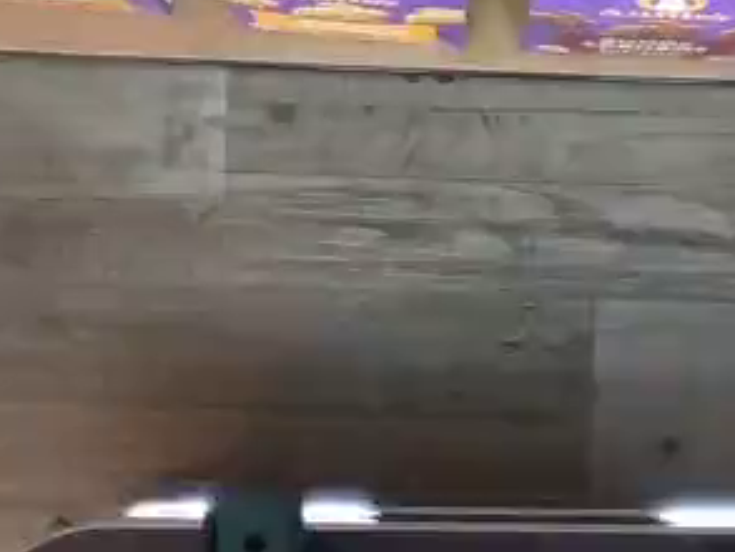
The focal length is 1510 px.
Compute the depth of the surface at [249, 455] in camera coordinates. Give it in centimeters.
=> 101.3cm.
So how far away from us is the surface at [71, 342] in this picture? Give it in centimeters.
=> 102.1cm.
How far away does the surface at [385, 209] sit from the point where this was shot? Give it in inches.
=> 39.7in.
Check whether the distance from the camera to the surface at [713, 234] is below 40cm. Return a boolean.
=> False
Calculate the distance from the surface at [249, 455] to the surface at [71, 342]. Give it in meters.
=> 0.142m.
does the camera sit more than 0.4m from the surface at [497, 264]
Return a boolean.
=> True
